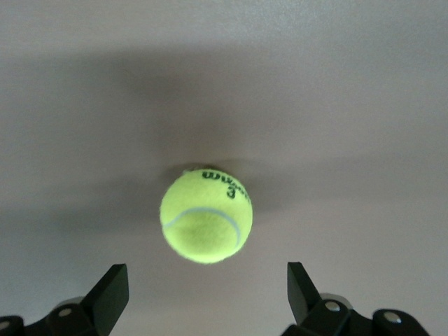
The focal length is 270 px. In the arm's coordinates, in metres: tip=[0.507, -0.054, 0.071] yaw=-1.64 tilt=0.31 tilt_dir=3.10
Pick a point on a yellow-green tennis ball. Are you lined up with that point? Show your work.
Yellow-green tennis ball: at (206, 208)
Where the gripper would land: (208, 245)
Gap right in the picture ≈ -0.002 m
Gap up in the picture ≈ 0.024 m
Picture right, in the arm's axes = (cos(yaw), sin(yaw)) = (cos(-1.64), sin(-1.64)) = (-0.069, -0.998)
Picture up, in the arm's axes = (-sin(yaw), cos(yaw)) = (0.998, -0.069)
Move = gap right * picture right + gap up * picture up = -0.002 * (-0.069, -0.998) + 0.024 * (0.998, -0.069) = (0.024, 0.000) m
Target = tip + move = (0.507, -0.054) + (0.024, 0.000) = (0.531, -0.054) m
Length of the move = sqrt(0.024^2 + 0.000^2) = 0.024 m
Lined up (within 0.02 m)? 0.024 >= 0.02, so no
